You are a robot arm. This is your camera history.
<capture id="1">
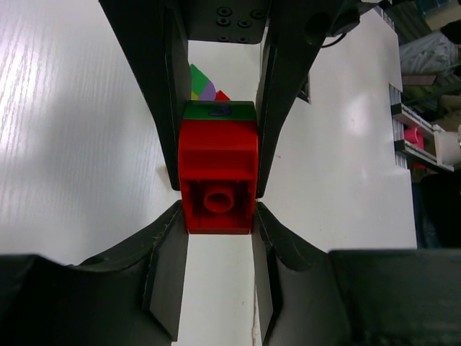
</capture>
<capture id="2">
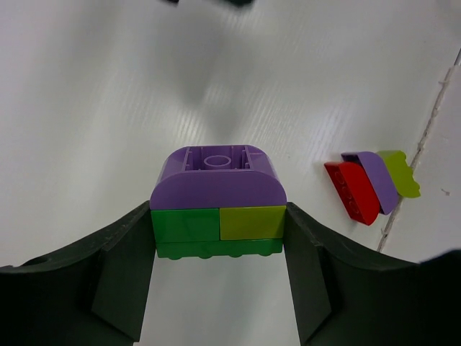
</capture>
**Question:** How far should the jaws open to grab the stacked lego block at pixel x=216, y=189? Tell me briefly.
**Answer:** roughly 6.2 cm

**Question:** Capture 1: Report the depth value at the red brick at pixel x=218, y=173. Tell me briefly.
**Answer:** Estimated at 11.7 cm.

